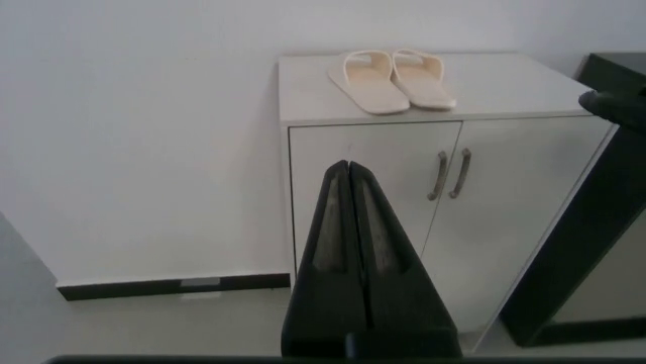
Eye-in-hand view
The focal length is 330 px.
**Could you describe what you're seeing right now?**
I'm facing a white two-door cabinet against a plain pale wall, with a pair of pale slippers lying on top of it. My dark gripper is in the foreground, and there is a dark-framed object along the right side. The floor is light grey, and a dark strip runs along the base of the wall on the left.

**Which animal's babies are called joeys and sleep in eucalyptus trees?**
The koala.

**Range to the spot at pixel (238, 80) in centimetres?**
Approx. 51.0 cm

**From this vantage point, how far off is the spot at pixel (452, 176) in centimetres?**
Approx. 41.3 cm

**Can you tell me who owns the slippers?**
I can't tell from the photo.

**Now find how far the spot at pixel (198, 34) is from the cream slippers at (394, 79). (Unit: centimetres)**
Approx. 28.3 cm

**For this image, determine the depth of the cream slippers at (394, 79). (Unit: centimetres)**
Approx. 40.9 cm

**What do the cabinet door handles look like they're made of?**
Metal, it seems.

